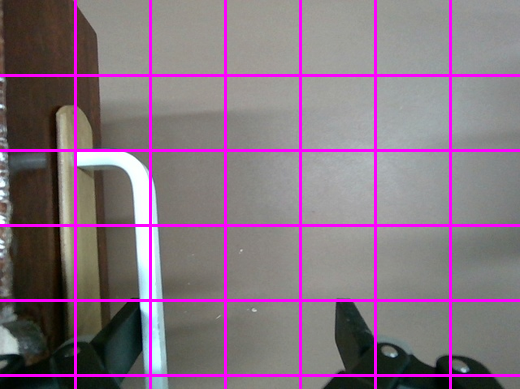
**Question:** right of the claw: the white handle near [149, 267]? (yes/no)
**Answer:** No.

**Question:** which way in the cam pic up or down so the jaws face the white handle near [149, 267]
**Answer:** up

